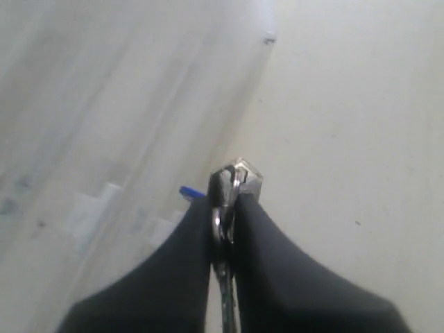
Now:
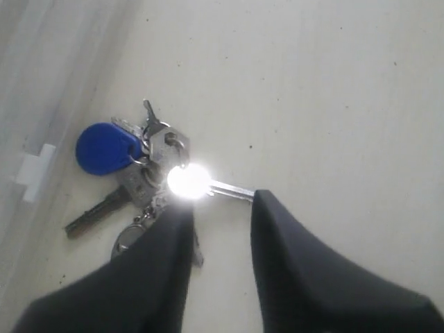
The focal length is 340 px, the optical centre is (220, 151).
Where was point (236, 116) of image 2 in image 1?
[343, 191]
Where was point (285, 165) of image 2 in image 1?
[397, 244]
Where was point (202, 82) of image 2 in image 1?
[309, 156]
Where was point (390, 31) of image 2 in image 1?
out of view
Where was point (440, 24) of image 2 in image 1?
out of view
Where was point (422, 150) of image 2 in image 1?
out of view
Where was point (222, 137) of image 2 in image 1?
[329, 210]
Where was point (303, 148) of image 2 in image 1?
[416, 228]
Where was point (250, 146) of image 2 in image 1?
[358, 221]
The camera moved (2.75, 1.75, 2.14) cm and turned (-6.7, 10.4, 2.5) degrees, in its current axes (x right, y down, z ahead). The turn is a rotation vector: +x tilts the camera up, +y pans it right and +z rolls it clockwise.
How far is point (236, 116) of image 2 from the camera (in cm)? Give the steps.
Same point in image 1: (343, 191)
Lens distortion: small
Without the rotation = (343, 191) rotated by (6.7, -10.4, -2.5) degrees = (277, 146)
Shift in x = 277 − 236 = 41 px
Pixels from centre = 277 − 220 = 57 px
Depth = (focal length × move right − pixels from centre × move ahead) ÷ shift = (340 × 2.75 − 57 × 2.14) ÷ 41 = (935 − 121.98) ÷ 41 = 813.02 ÷ 41 = 19.8 cm
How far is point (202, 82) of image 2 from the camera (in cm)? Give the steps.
Same point in image 1: (309, 156)
Lens distortion: small
Without the rotation = (309, 156) rotated by (6.7, -10.4, -2.5) degrees = (245, 114)
Shift in x = 245 − 202 = 43 px
Pixels from centre = 245 − 220 = 25 px
Depth = (focal length × move right − pixels from centre × move ahead) ÷ shift = (340 × 2.75 − 25 × 2.14) ÷ 43 = (935 − 53.5) ÷ 43 = 881.5 ÷ 43 = 20.5 cm
